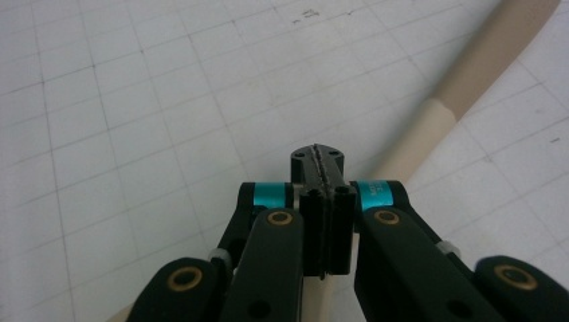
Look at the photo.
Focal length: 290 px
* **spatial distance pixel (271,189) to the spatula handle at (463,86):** 11.0 centimetres
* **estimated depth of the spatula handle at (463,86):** 13.3 centimetres
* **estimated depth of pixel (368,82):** 13.6 centimetres
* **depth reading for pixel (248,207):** 7.6 centimetres
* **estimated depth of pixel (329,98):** 13.3 centimetres
